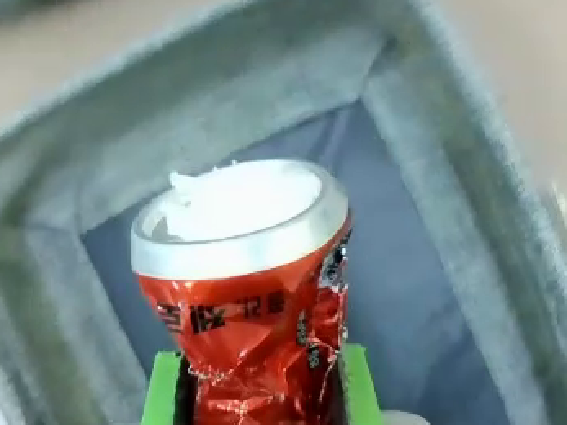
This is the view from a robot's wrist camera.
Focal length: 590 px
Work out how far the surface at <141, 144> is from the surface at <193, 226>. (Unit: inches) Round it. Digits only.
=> 7
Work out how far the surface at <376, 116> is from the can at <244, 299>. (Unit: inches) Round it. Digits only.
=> 7
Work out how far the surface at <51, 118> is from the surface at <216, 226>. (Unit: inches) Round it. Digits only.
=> 6
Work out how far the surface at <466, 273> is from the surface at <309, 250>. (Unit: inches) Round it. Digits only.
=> 7
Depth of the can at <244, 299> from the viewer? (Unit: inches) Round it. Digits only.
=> 5
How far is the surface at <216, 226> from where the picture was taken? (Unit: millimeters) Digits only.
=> 125
